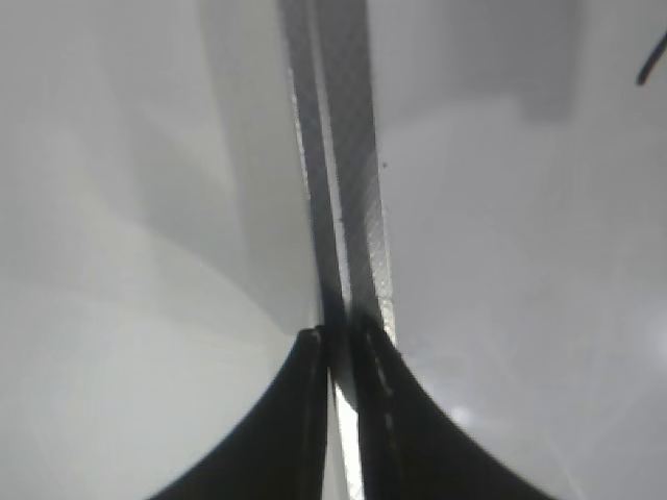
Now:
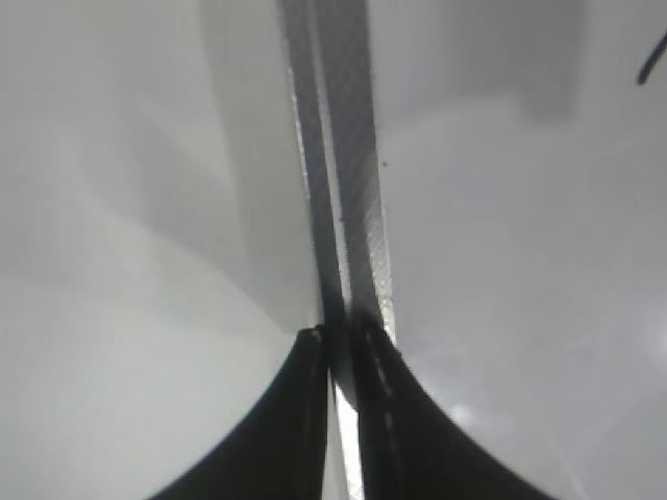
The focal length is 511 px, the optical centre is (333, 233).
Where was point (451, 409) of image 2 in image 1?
[451, 410]
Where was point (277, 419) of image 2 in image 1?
on the gripper
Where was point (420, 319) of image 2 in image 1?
[419, 317]
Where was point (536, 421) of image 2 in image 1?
[536, 420]
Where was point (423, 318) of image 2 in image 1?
[422, 316]
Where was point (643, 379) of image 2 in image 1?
[644, 378]
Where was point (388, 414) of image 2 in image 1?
on the gripper
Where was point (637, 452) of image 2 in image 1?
[637, 452]
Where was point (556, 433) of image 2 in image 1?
[556, 433]
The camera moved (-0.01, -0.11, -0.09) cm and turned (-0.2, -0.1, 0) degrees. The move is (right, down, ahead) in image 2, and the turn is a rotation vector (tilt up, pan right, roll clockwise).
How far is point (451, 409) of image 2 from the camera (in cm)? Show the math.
Match in image 1: (451, 410)
Lens distortion: small
With the camera's turn undone = (451, 410) rotated by (0.2, 0.1, 0) degrees = (452, 408)
Shift in x = 452 − 451 = 1 px, too small to triangulate
Depth by eye ≈ 13.7 cm
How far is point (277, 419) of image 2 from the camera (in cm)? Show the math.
Match in image 1: it moves with the camera, so can't triangulate
Depth by eye ≈ 8.0 cm
